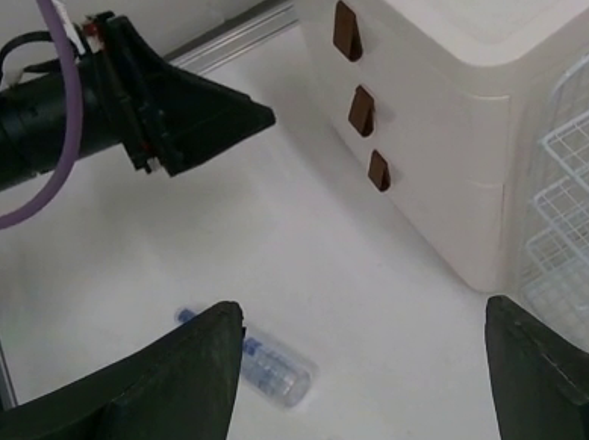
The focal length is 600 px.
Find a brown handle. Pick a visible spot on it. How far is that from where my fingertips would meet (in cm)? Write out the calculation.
Where the fingertips would meet: at (363, 311), depth ≈ 14.9 cm
Brown handle: at (345, 21), depth ≈ 38.5 cm
Forward = object depth - fingertip depth = 38.5 - 14.9 = 23.6 cm
Right of the fingertips ≈ -2.0 cm
Down from the fingertips ≈ -15.6 cm
Total distance = √(forward² + right² + down²) = √(23.6² + (-2.0)² + (-15.6)²) = 28.4 cm
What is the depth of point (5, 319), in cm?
55.2
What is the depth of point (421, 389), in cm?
46.6
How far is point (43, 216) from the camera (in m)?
0.61
